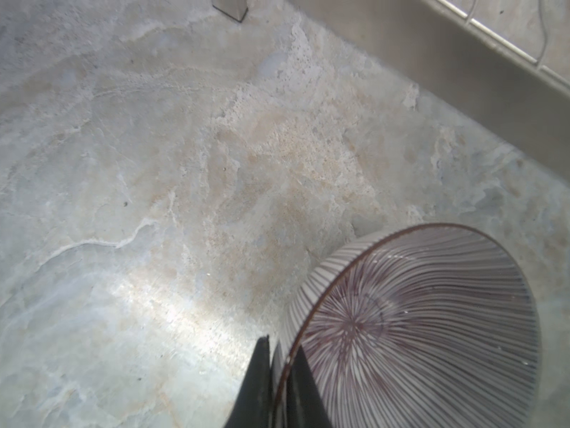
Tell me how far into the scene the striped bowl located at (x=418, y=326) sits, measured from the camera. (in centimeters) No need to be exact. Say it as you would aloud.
eleven centimetres
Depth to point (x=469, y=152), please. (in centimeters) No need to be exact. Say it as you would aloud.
fifteen centimetres
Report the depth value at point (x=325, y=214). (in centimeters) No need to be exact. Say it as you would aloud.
fifteen centimetres
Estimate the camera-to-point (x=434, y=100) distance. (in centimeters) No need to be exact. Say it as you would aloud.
fifteen centimetres
